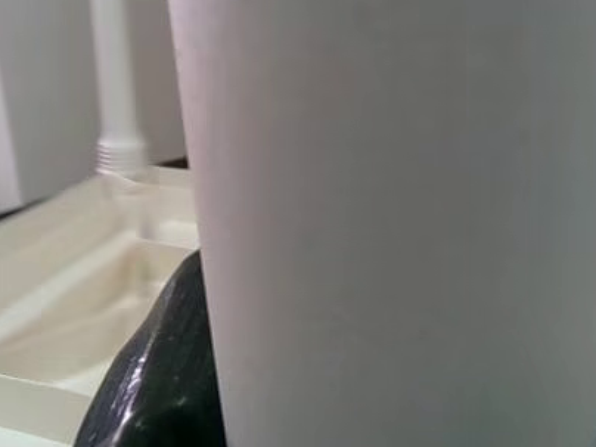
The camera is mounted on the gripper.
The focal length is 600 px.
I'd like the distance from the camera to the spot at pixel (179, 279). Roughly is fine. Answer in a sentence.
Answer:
The camera depth at the spot at pixel (179, 279) is 73 mm.
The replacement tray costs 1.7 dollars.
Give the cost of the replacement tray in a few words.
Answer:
1.7 dollars
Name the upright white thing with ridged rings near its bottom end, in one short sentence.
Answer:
It looks like a white post or leg.
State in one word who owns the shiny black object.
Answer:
Unknown
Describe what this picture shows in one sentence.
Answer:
A large, plain pale grey surface fills most of the view, with a shiny black object, a cream tray-like surface and a white post to its left.
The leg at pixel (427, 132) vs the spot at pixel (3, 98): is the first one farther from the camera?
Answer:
Nope
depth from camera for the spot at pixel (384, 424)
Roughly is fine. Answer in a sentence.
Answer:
In camera coordinates, the spot at pixel (384, 424) has a depth of 54 mm.
